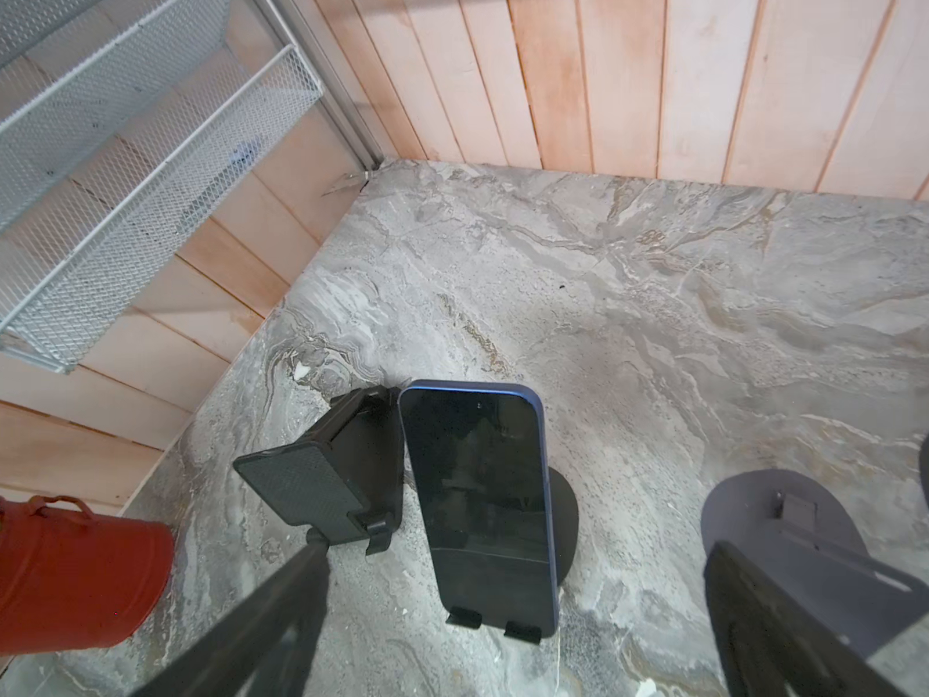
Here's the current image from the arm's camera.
(1) In this image, how far are the gripper's fingertips from the phone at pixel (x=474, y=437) (millimeters)? Reply in plain English.
Solution: The gap is 96 mm.
